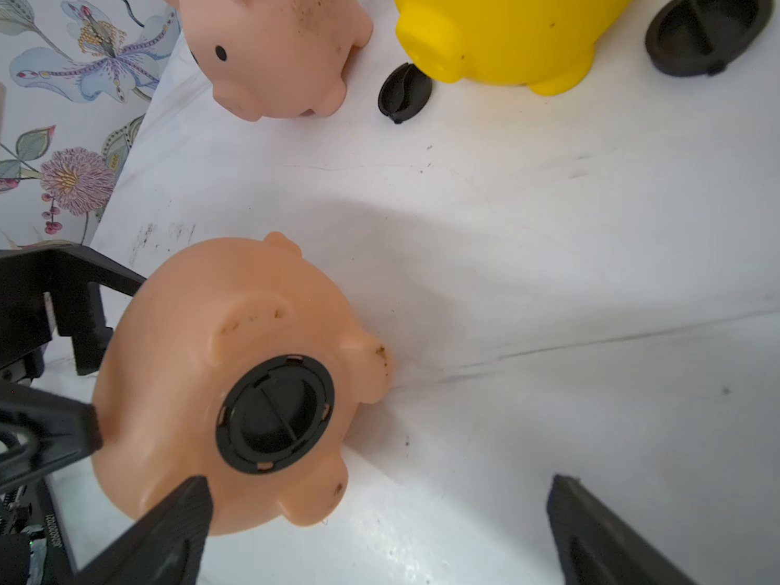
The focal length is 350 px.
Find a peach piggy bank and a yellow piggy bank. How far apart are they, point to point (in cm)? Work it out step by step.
Peach piggy bank: pixel (243, 364), depth ≈ 10.7 cm
Yellow piggy bank: pixel (515, 42), depth ≈ 12.5 cm
Difference across the image ≈ 13.8 cm
Depth difference = 12.5 − 10.7 = 1.8 cm
Distance = √(difference across the image² + depth difference²) = √(13.8² + 1.8²) = 13.9 cm
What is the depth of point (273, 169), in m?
0.282
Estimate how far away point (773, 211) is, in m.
0.113
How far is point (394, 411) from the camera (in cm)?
17.0
